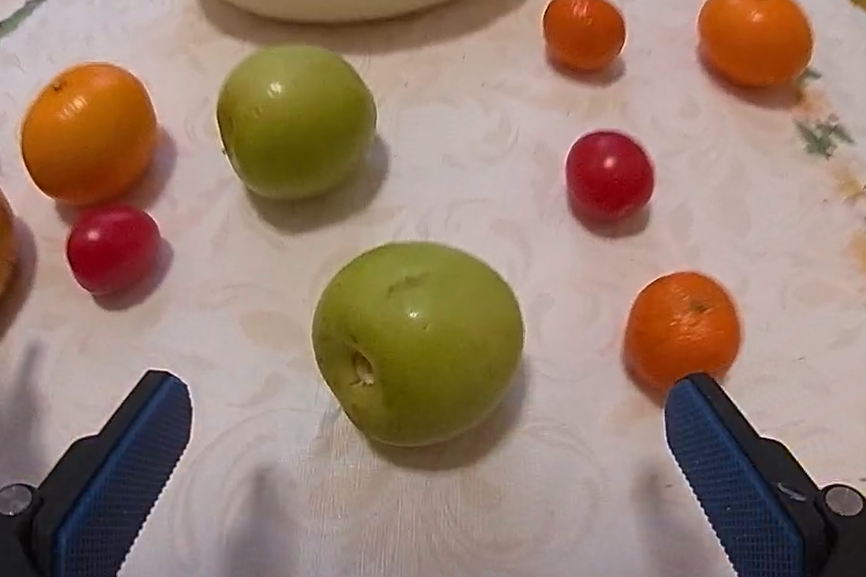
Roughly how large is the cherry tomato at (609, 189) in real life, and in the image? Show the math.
Actual size: about 3.1 cm
Opposite edges: (609, 131), (609, 222)
Size in pixels = 222 - 131 = 91 px
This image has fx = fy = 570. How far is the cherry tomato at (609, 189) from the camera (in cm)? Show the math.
Depth = focal length * actual size / size in pixels = 570 * 3.1 / 91 = 19.4 cm
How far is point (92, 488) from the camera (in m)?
0.07
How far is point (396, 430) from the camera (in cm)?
12.7
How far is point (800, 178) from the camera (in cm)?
20.6
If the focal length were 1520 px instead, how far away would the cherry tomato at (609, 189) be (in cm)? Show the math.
Depth = focal length * actual size / size in pixels = 1520 * 3.1 / 91 = 51.8 cm
